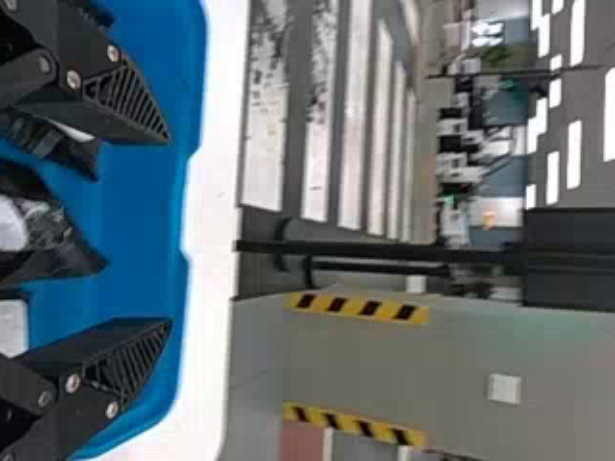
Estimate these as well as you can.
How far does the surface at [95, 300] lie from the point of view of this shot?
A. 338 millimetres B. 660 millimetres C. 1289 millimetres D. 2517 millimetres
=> A
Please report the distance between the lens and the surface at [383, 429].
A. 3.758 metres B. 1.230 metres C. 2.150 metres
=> C
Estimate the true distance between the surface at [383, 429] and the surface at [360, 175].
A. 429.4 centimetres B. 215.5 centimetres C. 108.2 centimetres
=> B
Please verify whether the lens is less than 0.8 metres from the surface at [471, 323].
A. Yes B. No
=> B
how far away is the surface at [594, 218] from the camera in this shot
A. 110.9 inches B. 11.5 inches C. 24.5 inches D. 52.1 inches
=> D
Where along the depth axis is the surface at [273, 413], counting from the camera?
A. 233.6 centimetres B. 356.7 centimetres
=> A
